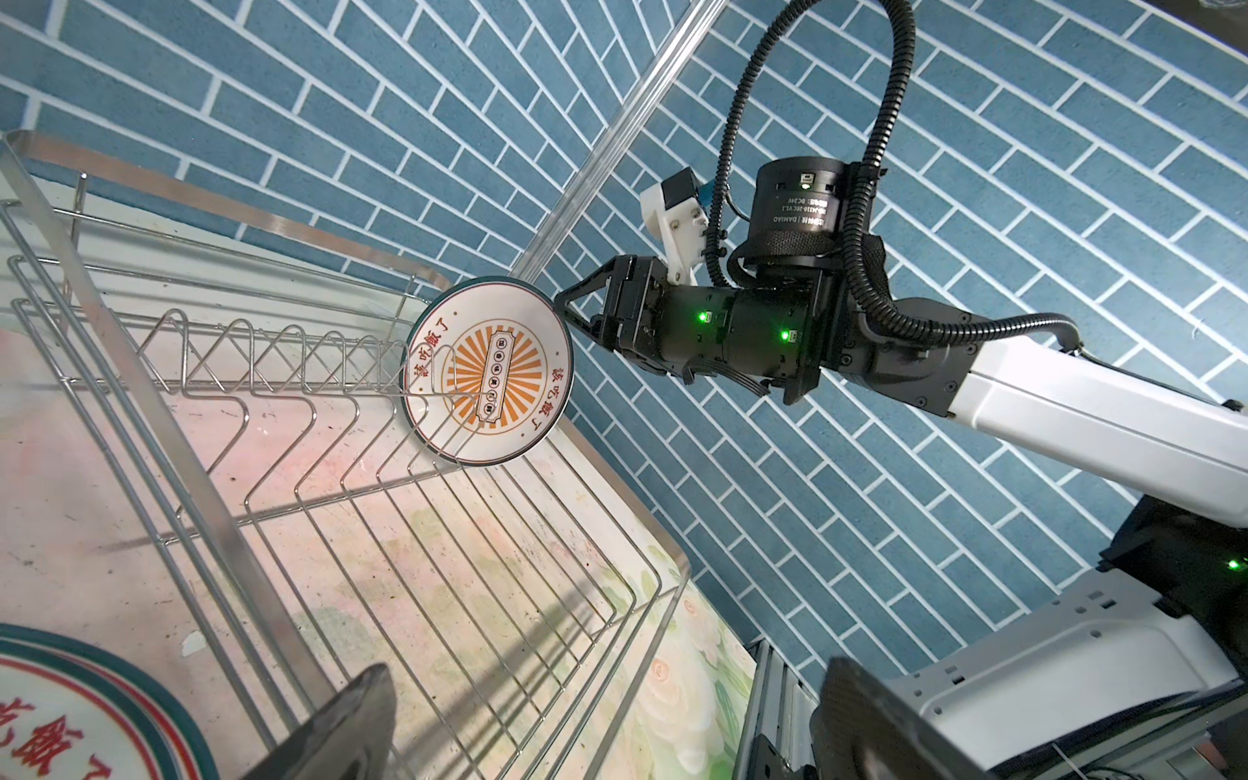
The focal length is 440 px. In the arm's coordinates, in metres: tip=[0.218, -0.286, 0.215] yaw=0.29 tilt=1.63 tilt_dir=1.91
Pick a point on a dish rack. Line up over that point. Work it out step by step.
Dish rack: at (335, 550)
Going straight down, the gripper lands: below the image
Gap right in the image ≈ -0.072 m
Gap up in the image ≈ 0.185 m
Image right, in the arm's axes = (cos(yaw), sin(yaw)) = (cos(0.29), sin(0.29)) = (0.958, 0.286)
Image up, in the arm's axes = (-sin(yaw), cos(yaw)) = (-0.286, 0.958)
Move = gap right × image right + gap up × image up = -0.072 × (0.958, 0.286) + 0.185 × (-0.286, 0.958) = (-0.122, 0.157) m
Target = tip + move = (0.218, -0.286) + (-0.122, 0.157) = (0.096, -0.129) m
Distance to move = √((-0.122)² + 0.157²) = 0.199 m
Lined up already (within 0.02 m)? 0.199 ≥ 0.02, so no
